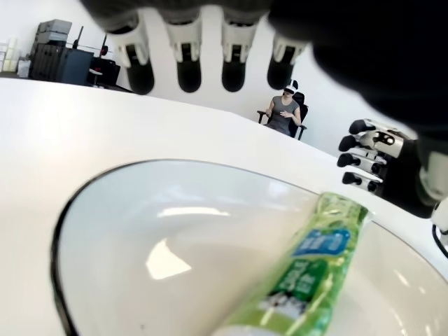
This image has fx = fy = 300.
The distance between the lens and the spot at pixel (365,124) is 0.236 meters.
